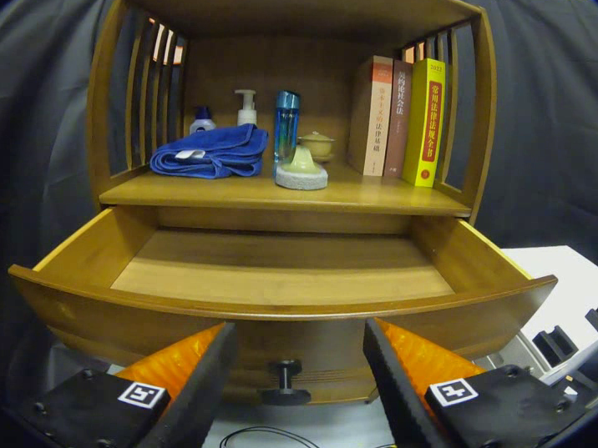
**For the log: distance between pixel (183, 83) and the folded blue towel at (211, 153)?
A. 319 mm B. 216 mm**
A. 319 mm

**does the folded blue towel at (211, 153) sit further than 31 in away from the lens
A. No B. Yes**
A. No

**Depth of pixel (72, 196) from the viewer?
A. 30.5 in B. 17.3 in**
A. 30.5 in

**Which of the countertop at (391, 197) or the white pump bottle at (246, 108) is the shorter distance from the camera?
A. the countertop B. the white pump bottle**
A. the countertop

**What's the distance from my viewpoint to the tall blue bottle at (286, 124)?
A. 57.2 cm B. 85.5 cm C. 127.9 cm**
A. 57.2 cm

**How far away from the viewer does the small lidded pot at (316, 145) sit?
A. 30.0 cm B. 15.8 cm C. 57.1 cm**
C. 57.1 cm

